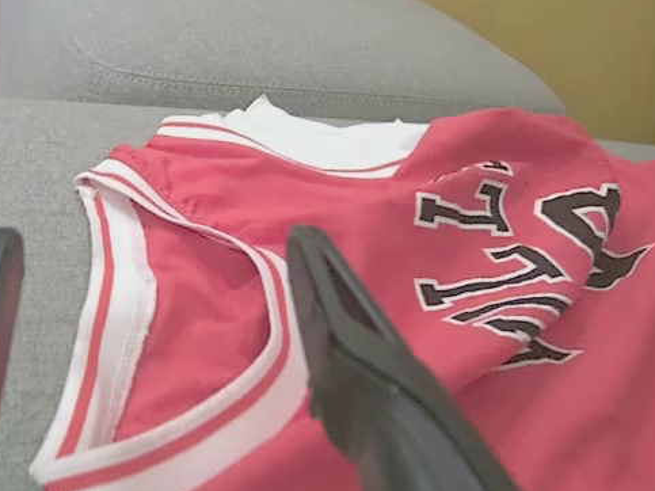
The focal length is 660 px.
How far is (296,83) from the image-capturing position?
592 mm

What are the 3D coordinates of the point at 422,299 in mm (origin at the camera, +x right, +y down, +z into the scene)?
(32, 19, 253)

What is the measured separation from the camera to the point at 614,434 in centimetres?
22.7

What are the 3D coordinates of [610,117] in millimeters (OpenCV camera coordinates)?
(295, -139, 792)

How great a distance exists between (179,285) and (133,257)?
24 mm

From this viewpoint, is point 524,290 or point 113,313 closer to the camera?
point 113,313

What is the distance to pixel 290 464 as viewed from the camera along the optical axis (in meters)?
0.160

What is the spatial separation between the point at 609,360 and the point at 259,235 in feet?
0.410

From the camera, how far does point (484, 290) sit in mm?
262

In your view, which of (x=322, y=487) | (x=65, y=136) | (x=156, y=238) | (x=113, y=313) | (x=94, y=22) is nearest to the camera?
(x=322, y=487)

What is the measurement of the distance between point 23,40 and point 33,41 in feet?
0.266

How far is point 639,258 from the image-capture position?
1.043 feet

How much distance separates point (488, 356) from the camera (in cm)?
21.8

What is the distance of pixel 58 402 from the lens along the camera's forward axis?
0.179 m

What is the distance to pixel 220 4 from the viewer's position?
637 mm

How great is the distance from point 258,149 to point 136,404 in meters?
0.165

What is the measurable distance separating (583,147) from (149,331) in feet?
0.764

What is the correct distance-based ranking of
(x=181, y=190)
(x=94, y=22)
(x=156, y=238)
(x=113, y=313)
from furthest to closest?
(x=94, y=22) → (x=181, y=190) → (x=156, y=238) → (x=113, y=313)

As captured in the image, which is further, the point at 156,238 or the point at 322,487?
the point at 156,238

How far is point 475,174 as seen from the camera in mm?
296

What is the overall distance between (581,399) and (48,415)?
163mm

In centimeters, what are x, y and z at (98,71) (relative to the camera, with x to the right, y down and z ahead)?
(-18.8, -14.6, 52.3)

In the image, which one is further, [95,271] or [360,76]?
[360,76]
